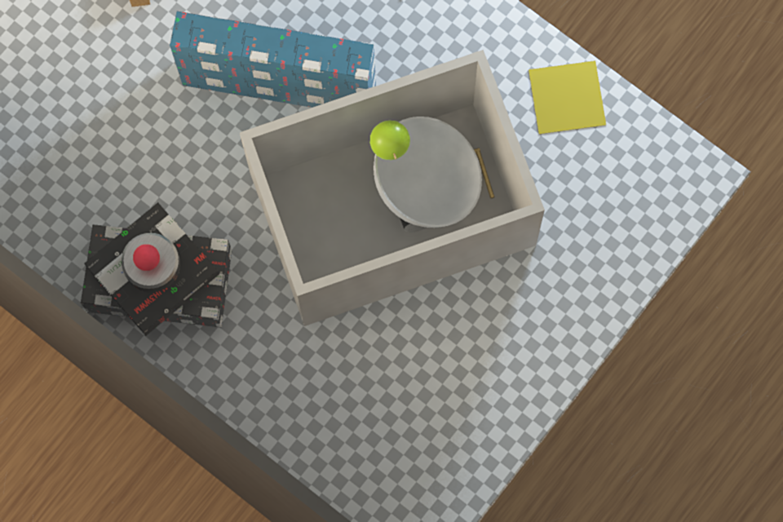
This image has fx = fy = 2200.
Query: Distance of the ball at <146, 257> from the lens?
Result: About 3.22 metres.
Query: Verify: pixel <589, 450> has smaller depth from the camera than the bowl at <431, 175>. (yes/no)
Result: No.
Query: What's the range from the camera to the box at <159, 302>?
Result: About 3.28 metres.
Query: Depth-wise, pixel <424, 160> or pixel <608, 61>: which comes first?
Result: Pixel <424, 160>.
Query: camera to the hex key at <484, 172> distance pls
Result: About 3.42 metres.
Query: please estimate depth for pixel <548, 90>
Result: About 3.46 metres.
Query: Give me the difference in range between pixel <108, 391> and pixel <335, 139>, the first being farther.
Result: About 0.62 metres.
